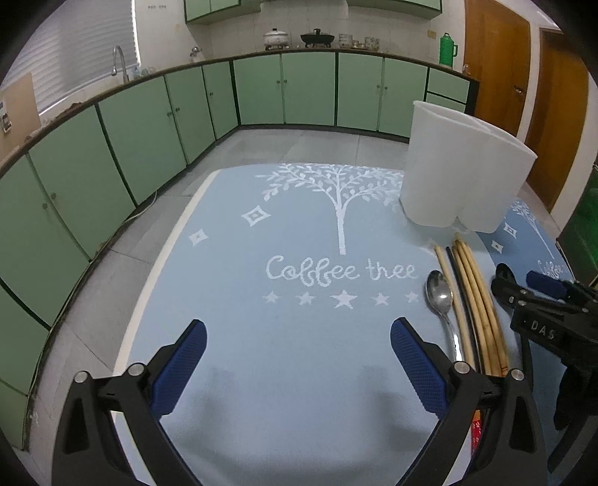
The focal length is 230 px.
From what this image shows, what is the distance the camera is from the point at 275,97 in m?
1.67

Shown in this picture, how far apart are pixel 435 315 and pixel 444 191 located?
120 mm

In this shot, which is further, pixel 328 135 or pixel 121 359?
pixel 328 135

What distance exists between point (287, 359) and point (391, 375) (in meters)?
0.07

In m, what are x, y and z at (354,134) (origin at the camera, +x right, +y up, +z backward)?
(0.480, 1.033, -1.752)

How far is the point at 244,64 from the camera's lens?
4.776 feet

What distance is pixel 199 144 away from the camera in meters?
1.45

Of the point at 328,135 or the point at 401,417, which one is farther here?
the point at 328,135

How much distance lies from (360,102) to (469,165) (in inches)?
72.04

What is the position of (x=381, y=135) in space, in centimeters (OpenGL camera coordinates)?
(70.8, 102.1, -170.0)

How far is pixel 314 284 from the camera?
0.599 feet

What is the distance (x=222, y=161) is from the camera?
1483 millimetres

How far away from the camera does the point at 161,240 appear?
0.97 m

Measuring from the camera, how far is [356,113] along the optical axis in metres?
1.61

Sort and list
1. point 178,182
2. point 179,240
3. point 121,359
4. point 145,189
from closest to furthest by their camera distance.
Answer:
1. point 121,359
2. point 179,240
3. point 145,189
4. point 178,182

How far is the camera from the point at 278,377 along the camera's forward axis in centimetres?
13.5

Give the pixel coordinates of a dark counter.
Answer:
[112, 94]

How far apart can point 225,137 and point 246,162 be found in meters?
0.70
